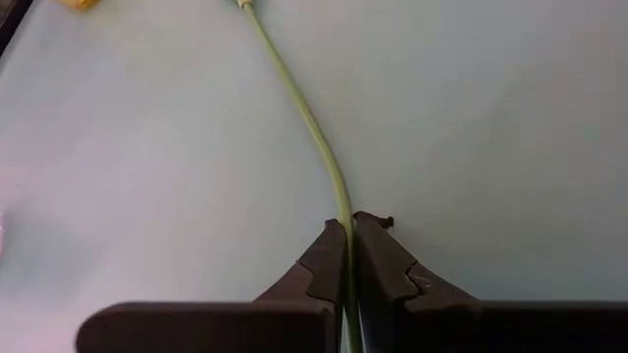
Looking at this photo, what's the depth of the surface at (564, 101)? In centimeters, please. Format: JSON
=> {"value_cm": 8.5}
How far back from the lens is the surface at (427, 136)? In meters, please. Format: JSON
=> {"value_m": 0.100}
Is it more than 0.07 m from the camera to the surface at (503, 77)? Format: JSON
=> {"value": true}
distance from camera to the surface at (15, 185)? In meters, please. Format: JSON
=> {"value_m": 0.243}
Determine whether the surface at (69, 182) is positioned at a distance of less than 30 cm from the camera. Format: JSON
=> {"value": true}
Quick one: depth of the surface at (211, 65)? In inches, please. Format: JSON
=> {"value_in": 6.6}
